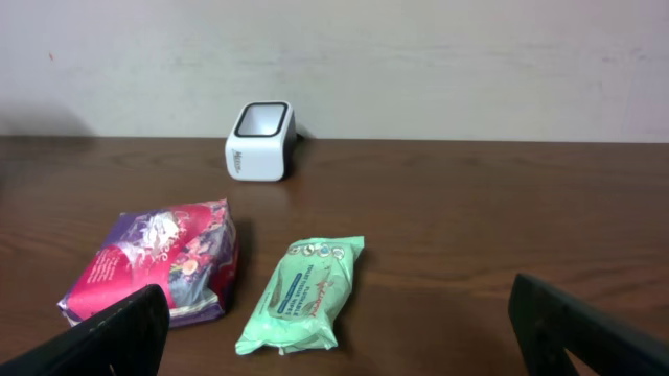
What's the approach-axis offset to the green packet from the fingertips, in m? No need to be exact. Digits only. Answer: 0.15
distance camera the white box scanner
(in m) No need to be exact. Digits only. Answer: 0.48
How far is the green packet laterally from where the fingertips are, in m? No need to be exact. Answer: left 0.02
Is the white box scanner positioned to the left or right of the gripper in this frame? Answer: left
